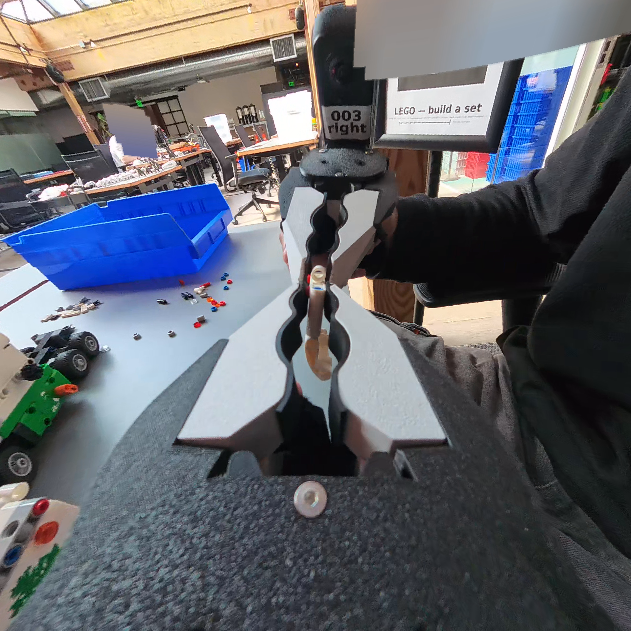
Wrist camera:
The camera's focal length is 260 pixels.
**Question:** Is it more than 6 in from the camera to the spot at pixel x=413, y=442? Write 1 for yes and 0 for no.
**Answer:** 0

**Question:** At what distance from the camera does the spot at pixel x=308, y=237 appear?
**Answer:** 6.9 in

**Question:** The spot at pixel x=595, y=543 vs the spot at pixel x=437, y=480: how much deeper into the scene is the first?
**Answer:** 5.9 in

